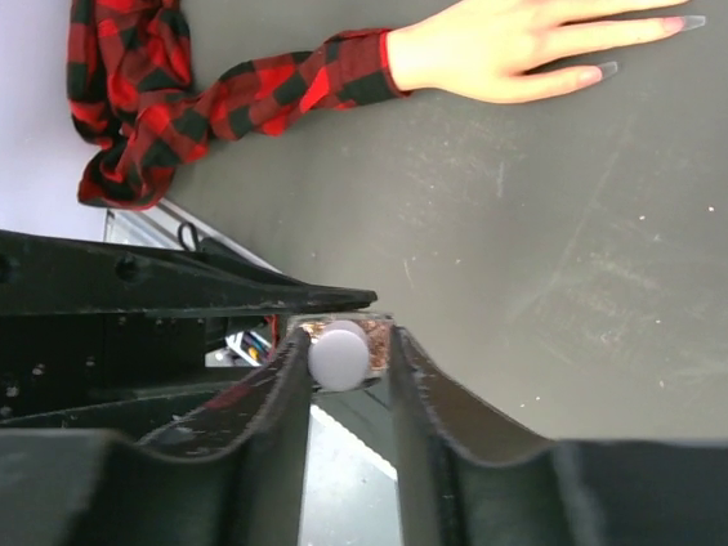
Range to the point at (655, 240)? 34 centimeters
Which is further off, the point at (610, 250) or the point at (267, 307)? the point at (610, 250)
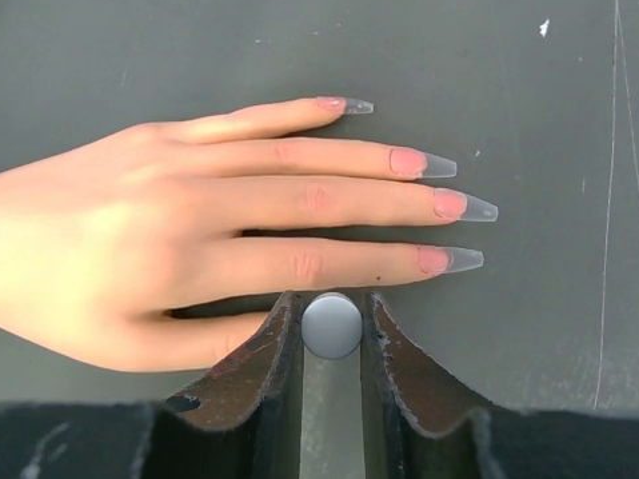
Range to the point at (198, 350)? 17 centimeters
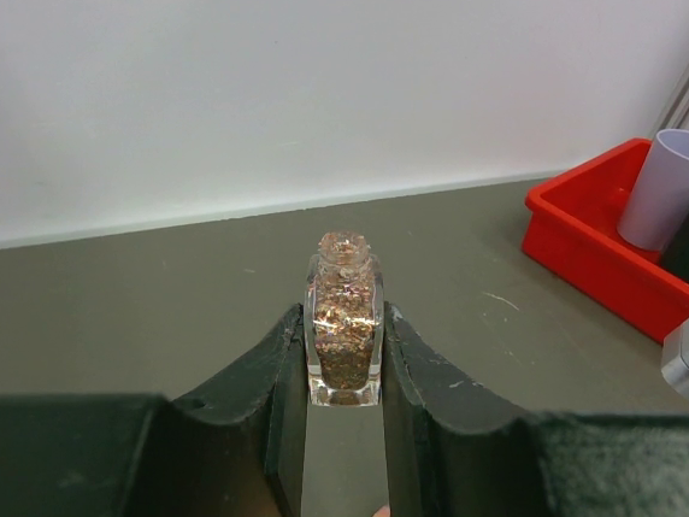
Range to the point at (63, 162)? 48 centimeters
